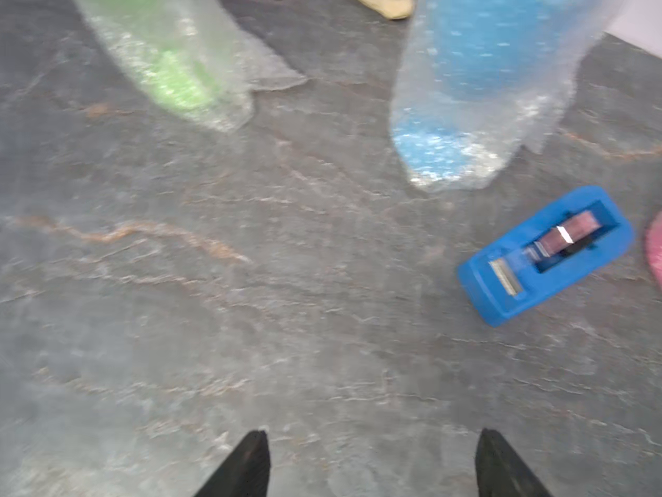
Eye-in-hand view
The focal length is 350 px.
Figure out the depth difference between the spot at pixel [356, 157] and the closer spot at pixel [425, 93]
No need to be exact. Answer in a sentence.
I'd say 77 mm.

Work out whether the spot at pixel [542, 188] or the spot at pixel [318, 454] is the more distant one. Answer in a sentence.
The spot at pixel [542, 188], it's more distant.

What's the depth of the spot at pixel [236, 429] in this frame? No need to be exact. Tell me briefly.
Close to 240 mm.

Not the pixel distance, the real one: how far is the spot at pixel [542, 188] from the spot at pixel [425, 93]? No need to be exact. Tell me briefly.
150 mm

Looking at this photo, what's the depth of the spot at pixel [538, 389]? No need to be exact. Answer in a sentence.
It's 243 mm away.

What's the range from the camera to the spot at pixel [481, 375]? No need to be exact. Answer in a sentence.
It's roughly 248 mm from the lens.

